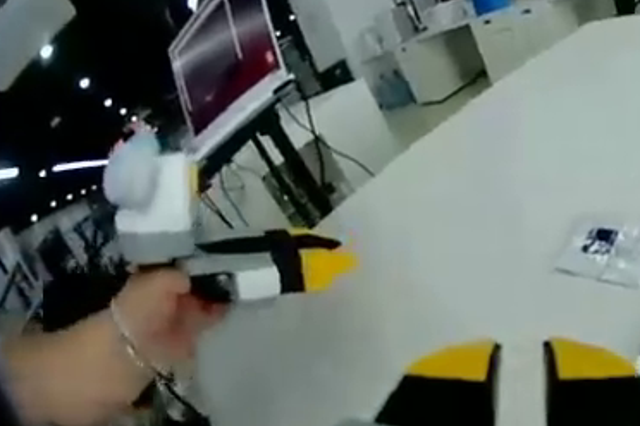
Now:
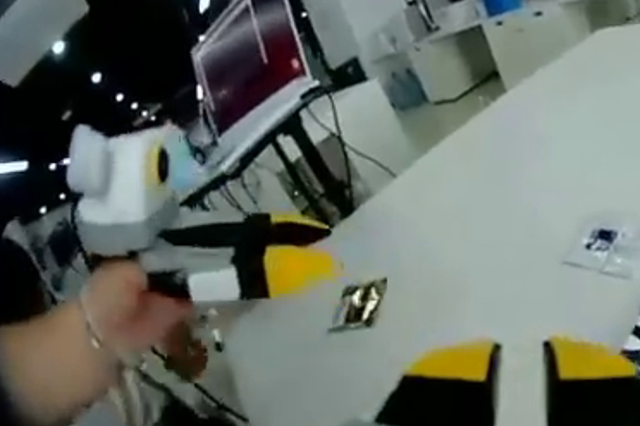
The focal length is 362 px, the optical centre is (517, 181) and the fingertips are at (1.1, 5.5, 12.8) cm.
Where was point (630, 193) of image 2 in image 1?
[629, 190]
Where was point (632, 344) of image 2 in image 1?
out of view
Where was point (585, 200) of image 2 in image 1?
[579, 198]
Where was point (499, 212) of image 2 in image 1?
[483, 210]
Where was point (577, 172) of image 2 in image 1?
[569, 165]
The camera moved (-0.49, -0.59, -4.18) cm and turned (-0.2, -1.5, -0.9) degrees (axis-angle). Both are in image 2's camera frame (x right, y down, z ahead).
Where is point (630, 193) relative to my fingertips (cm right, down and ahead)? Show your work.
In image 1: (629, 190)
Lens distortion: small
Corrected for the turn = (629, 190) rotated by (0.2, 1.5, 0.9) degrees = (639, 191)
Parallax in x = 639 - 630 = 9 px, too small to triangulate
Depth ≈ 32.1 cm
Right of the camera ≈ 10.4 cm
Down from the camera ≈ 1.0 cm
From the fingertips = (right, down, depth) - fingertips = (10.4, 1.0, 32.1) - (1.1, 5.5, 12.8) = (9.3, -4.5, 19.3) cm
Is that point where the fingertips would close? no
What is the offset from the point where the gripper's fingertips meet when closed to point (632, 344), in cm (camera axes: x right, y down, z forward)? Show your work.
In image 1: out of view, so can't triangulate
Depth ≈ 19.5 cm
Right of the camera ≈ 7.0 cm
Down from the camera ≈ 9.9 cm
From the fingertips = (right, down, depth) - fingertips = (7.0, 9.9, 19.5) - (1.1, 5.5, 12.8) = (5.9, 4.4, 6.7) cm
Is that point where the fingertips would close? no
